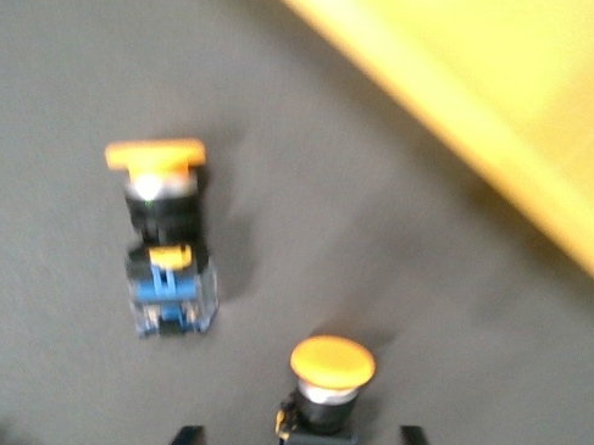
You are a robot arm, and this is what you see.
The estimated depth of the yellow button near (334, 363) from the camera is 0.212 m.
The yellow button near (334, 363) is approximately 0.039 m in width.
